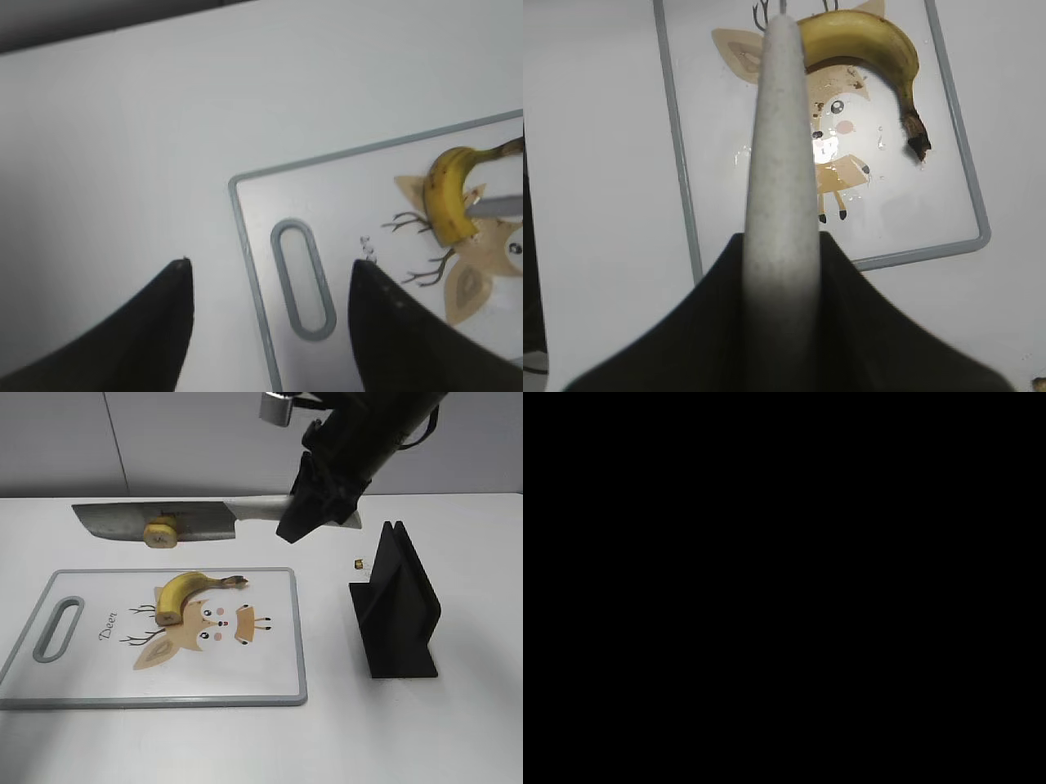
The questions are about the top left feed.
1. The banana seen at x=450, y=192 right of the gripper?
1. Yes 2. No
1.
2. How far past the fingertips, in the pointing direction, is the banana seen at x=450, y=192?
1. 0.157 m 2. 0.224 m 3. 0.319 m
2.
